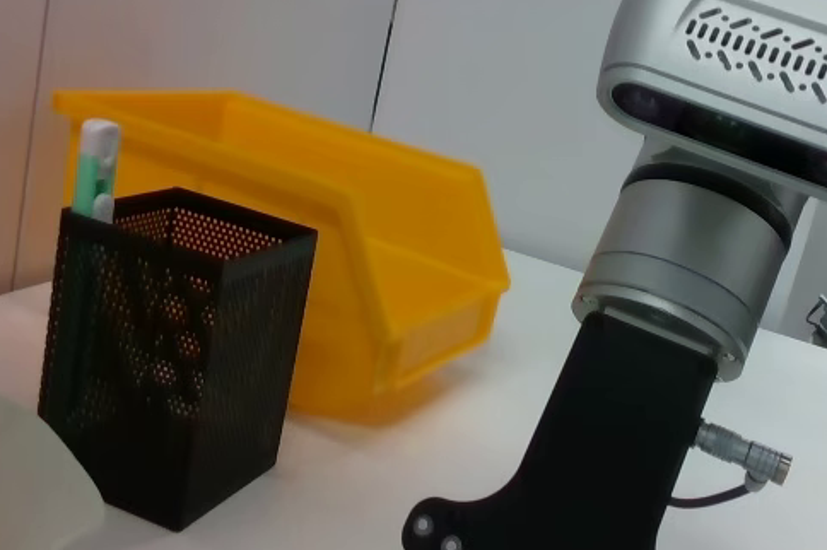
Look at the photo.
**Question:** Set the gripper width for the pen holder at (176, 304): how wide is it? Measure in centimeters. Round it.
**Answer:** 10 centimeters

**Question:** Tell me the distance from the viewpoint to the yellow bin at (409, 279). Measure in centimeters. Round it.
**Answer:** 60 centimeters

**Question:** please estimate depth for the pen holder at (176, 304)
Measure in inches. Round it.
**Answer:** 15 inches

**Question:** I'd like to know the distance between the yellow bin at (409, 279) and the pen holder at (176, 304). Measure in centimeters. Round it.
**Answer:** 23 centimeters

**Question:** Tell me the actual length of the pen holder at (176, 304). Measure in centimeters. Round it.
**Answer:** 13 centimeters

